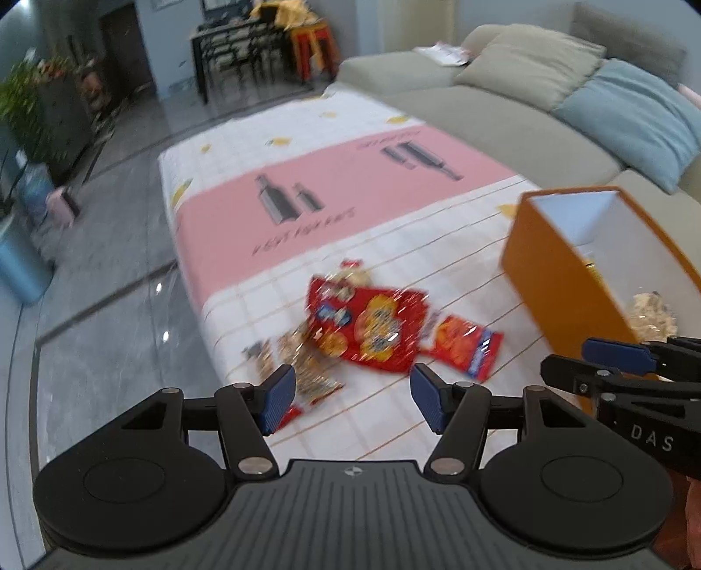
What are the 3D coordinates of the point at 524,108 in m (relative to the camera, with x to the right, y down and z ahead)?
(0.534, -0.572, 0.796)

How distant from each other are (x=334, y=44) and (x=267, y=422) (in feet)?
10.084

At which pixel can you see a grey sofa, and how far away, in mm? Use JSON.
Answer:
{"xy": [503, 114], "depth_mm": 768}

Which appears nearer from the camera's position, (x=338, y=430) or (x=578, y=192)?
(x=338, y=430)

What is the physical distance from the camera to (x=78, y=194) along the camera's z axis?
5.499 ft

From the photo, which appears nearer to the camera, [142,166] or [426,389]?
[426,389]

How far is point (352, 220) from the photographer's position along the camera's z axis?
0.484 meters

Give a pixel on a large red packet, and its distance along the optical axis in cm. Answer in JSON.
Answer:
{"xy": [373, 324], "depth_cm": 32.6}

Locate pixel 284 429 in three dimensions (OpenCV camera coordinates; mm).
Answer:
(-65, 132, 293)

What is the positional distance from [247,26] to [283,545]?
352.1 cm

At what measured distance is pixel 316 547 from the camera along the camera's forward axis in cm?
4.1

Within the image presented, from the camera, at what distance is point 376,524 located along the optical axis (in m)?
0.046

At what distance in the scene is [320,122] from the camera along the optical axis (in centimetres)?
76.3

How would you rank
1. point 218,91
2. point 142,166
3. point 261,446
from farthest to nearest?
point 218,91
point 142,166
point 261,446

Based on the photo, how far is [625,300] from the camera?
351 millimetres

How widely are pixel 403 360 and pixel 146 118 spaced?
12.564 feet

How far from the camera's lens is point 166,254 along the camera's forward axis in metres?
1.102

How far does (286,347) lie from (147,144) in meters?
2.638

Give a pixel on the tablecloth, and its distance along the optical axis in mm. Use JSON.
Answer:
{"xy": [394, 438], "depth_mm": 281}

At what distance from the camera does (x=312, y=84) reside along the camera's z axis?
2.507 meters
